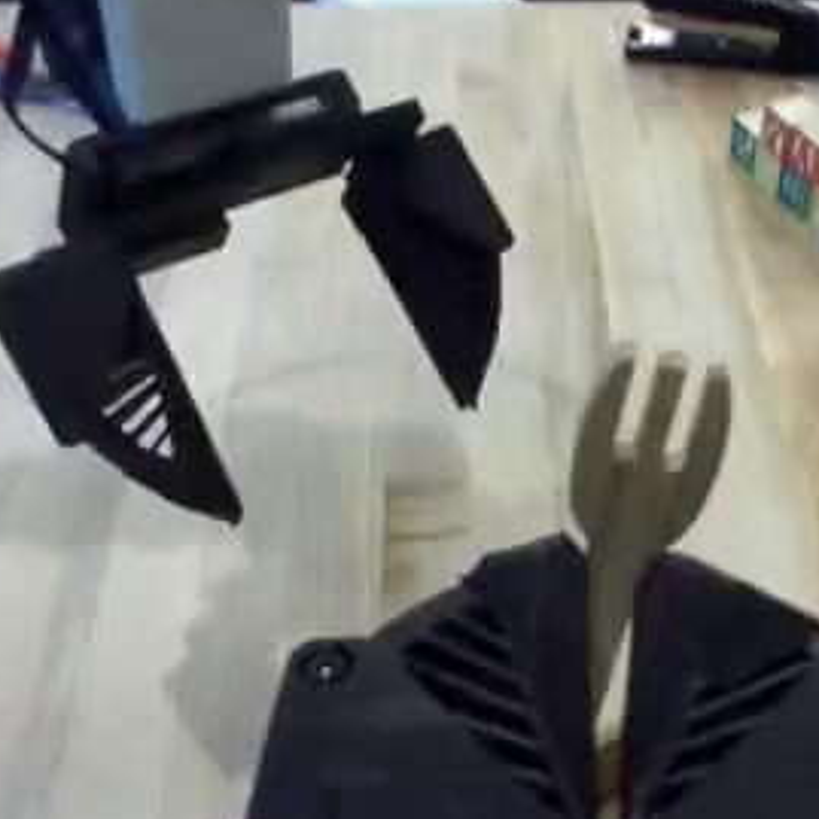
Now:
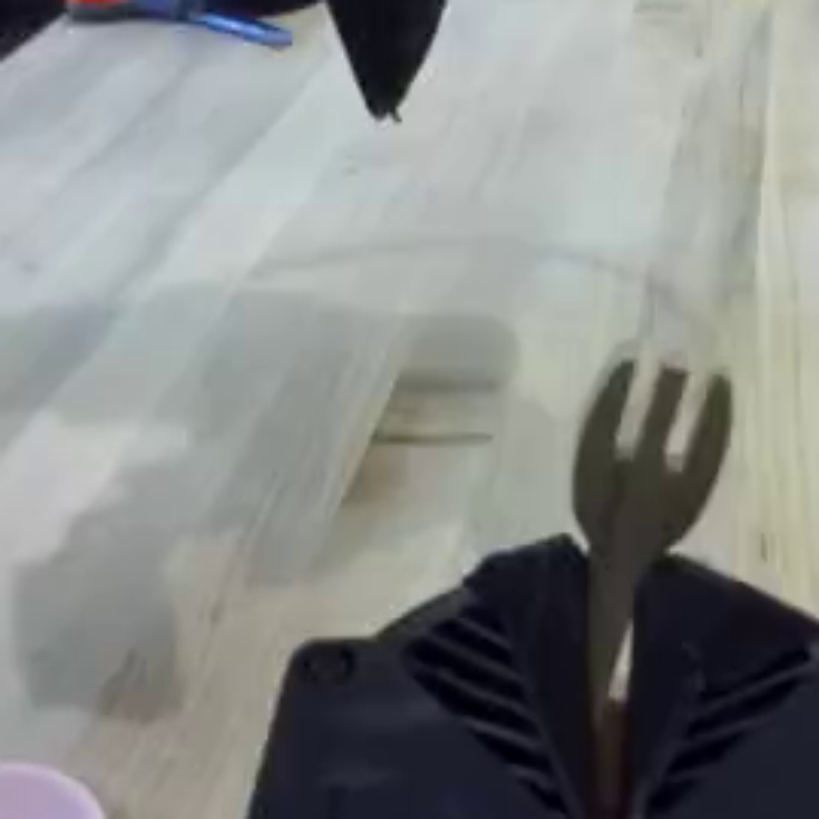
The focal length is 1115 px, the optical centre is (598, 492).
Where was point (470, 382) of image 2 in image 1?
[439, 482]
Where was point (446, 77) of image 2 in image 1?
hidden
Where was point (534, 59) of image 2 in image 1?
hidden
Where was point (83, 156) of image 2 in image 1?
hidden
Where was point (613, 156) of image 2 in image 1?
hidden
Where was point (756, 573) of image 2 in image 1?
hidden
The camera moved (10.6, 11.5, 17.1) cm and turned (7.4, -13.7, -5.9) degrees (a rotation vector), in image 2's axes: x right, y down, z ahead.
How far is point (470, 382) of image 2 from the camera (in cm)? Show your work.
Same point in image 1: (439, 482)
Lens distortion: small
Corrected for the turn = (439, 482) rotated by (-7.4, 13.7, 5.9) degrees = (701, 624)
Shift in y = 624 - 382 = 242 px
Pixels from centre = 624 - 492 = 132 px
Depth = (focal length * move down - pixels from centre * move ahead) / shift = (1115 * 11.5 - 132 * 17.1) / 242 = (12822.5 - 2257.2) / 242 = 10565.3 / 242 = 43.7 cm
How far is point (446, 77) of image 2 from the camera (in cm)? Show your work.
Same point in image 1: hidden, so can't triangulate
Depth: about 66.6 cm
